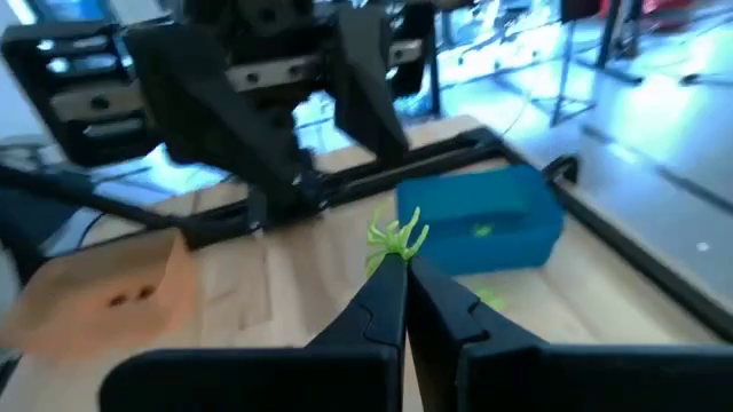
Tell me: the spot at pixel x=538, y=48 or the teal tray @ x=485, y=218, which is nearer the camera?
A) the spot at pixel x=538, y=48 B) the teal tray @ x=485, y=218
B)
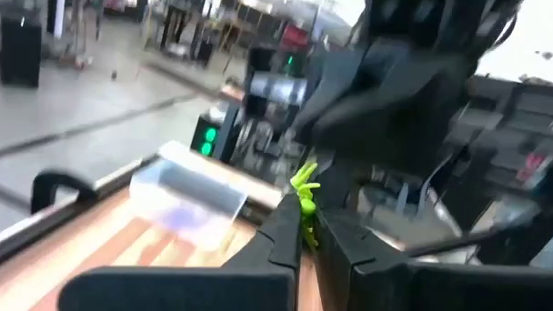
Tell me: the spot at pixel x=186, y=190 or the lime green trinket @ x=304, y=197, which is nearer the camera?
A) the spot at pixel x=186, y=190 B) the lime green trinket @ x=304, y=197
B)
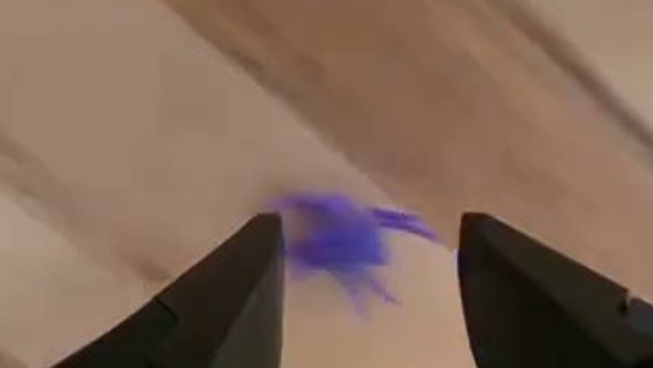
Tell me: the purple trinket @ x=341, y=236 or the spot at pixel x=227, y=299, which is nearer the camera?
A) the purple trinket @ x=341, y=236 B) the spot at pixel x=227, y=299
B)
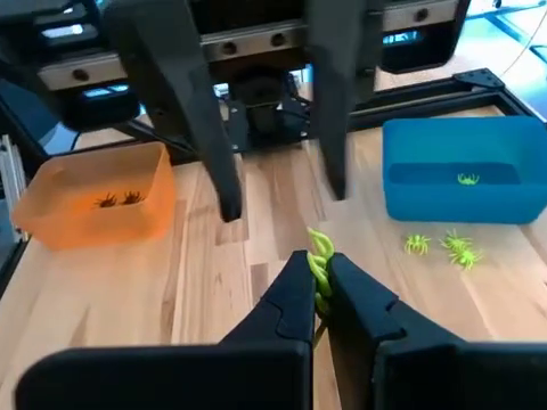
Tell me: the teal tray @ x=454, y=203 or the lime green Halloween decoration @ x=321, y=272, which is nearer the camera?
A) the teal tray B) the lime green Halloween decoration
B)
